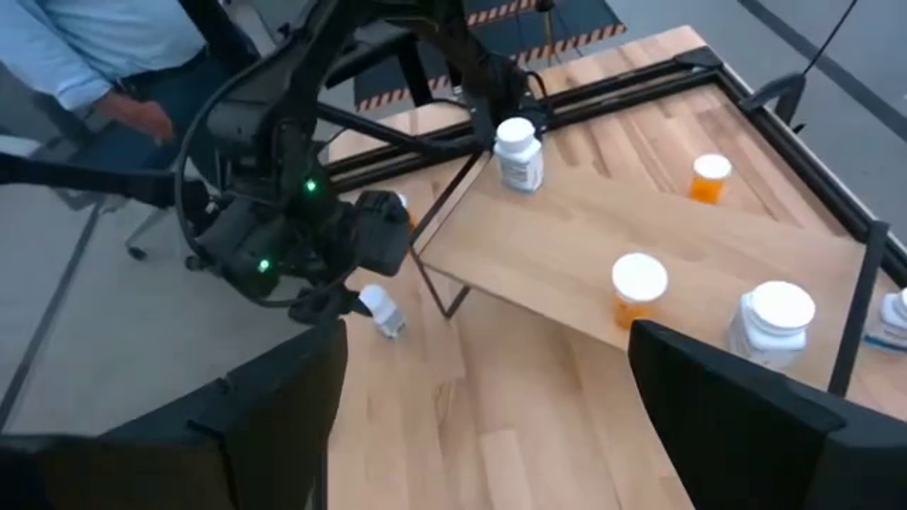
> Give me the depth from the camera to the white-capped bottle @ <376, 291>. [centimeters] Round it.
Approximately 61 centimeters.
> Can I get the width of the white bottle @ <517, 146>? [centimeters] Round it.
roughly 5 centimeters
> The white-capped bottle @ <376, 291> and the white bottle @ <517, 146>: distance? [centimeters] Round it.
Somewhere around 26 centimeters.
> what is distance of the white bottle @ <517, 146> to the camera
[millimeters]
I'd estimate 506 millimeters.
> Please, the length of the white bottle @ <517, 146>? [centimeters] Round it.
9 centimeters.
